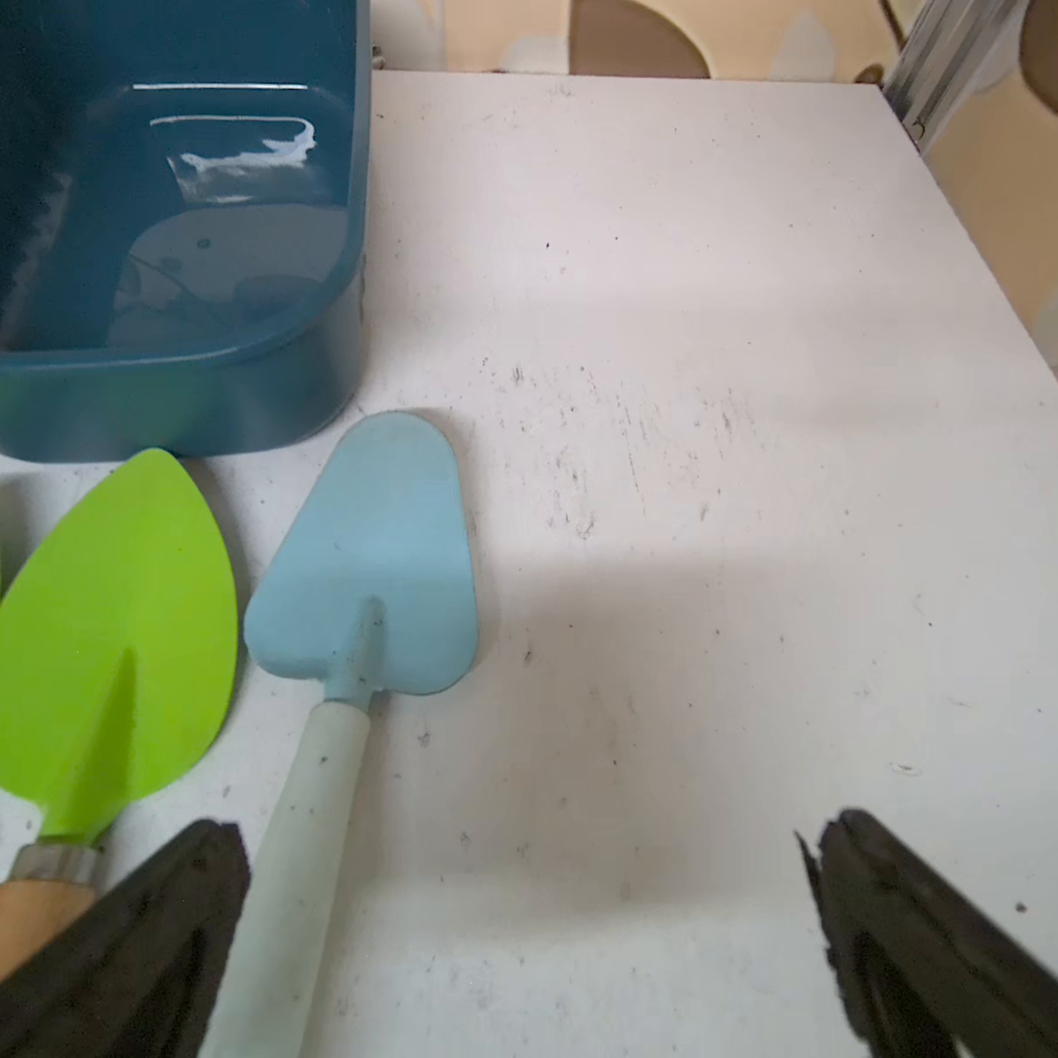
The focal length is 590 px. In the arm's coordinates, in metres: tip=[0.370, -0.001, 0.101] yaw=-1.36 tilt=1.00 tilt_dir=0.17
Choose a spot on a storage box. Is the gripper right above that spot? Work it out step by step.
Storage box: pixel (67, 227)
Where the gripper would land: (498, 874)
Gap right in the picture ≈ -0.205 m
Gap up in the picture ≈ 0.239 m
Picture right, in the arm's axes = (cos(yaw), sin(yaw)) = (cos(-1.36), sin(-1.36)) = (0.209, -0.978)
Picture up, in the arm's axes = (-sin(yaw), cos(yaw)) = (0.978, 0.209)
Move = gap right × picture right + gap up × picture up = -0.205 × (0.209, -0.978) + 0.239 × (0.978, 0.209) = (0.191, 0.250) m
New position = tip + move = (0.370, -0.001) + (0.191, 0.250) = (0.561, 0.249) m
Length of the move = √(0.191² + 0.250²) = 0.315 m
Lined up (within 0.02 m)? 0.315 ≥ 0.02, so no
